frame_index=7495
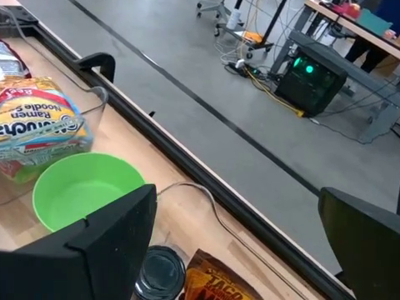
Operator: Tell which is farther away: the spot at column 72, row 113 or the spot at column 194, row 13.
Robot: The spot at column 194, row 13
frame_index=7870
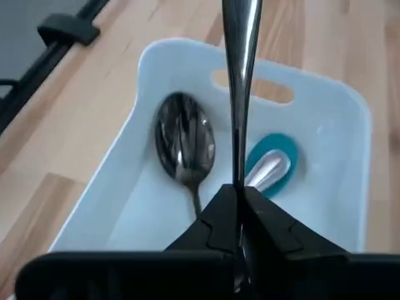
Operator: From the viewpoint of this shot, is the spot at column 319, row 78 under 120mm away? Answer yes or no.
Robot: No
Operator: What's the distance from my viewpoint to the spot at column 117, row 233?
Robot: Around 192mm
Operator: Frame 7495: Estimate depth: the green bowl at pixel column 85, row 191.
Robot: Around 355mm
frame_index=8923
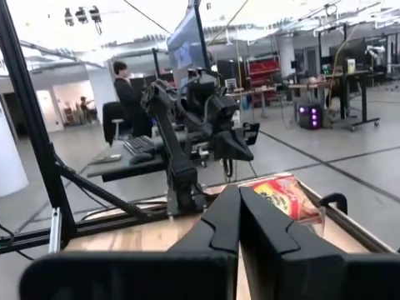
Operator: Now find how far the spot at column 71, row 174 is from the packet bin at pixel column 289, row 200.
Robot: Around 613mm
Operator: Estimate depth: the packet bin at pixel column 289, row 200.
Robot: Around 554mm
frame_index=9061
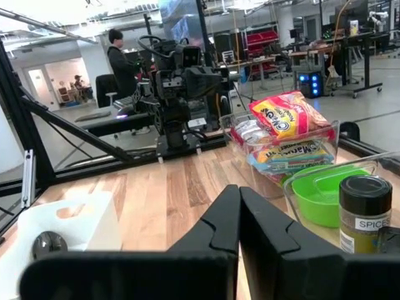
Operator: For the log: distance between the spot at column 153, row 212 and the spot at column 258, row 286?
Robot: Around 447mm
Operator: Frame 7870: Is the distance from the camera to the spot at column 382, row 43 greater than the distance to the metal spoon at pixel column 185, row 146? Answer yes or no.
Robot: Yes
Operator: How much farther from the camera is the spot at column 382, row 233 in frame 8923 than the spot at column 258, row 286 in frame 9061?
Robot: 1883mm
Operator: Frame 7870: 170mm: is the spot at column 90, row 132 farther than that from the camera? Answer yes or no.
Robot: Yes
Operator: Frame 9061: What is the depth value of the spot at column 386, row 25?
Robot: Around 4967mm
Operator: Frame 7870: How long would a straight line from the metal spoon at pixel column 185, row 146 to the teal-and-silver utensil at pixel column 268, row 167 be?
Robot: Around 64mm
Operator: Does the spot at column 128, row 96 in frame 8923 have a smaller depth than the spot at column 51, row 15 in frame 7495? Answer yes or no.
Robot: No
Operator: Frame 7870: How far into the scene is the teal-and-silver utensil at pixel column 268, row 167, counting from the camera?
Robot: Around 201mm
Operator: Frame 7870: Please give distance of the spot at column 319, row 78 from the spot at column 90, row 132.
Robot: Around 184mm
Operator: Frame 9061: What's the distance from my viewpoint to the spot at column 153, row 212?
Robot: Around 501mm
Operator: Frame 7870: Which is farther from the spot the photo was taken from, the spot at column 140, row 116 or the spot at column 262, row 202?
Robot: The spot at column 140, row 116
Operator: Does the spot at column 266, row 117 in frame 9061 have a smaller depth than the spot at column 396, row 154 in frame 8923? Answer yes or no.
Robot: Yes
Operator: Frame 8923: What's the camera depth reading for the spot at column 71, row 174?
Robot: Around 802mm
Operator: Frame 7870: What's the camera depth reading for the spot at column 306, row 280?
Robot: Around 46mm
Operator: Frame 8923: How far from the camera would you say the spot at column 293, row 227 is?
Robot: Around 69mm
